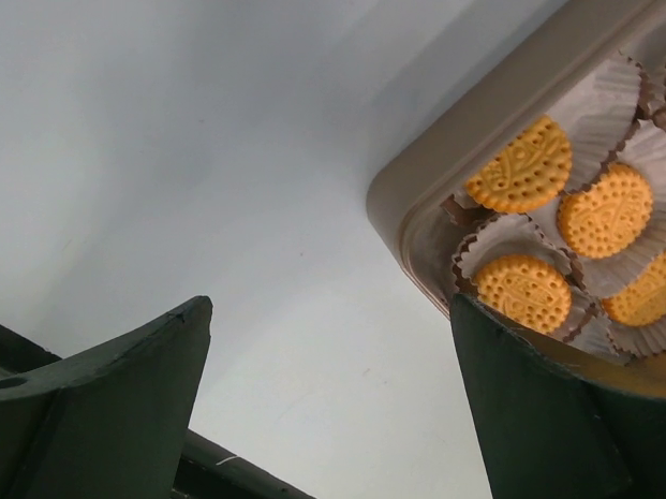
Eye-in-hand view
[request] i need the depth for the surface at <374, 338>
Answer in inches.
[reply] I'd say 9.4 in.
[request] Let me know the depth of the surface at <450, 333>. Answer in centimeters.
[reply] That's 24.6 cm.
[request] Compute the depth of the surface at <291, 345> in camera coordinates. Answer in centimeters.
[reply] I'd say 23.2 cm.
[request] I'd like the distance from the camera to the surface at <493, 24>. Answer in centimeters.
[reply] Approximately 18.4 cm.
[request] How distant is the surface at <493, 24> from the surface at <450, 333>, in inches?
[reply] Just about 6.4 in.
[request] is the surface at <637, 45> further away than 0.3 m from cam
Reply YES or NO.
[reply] NO
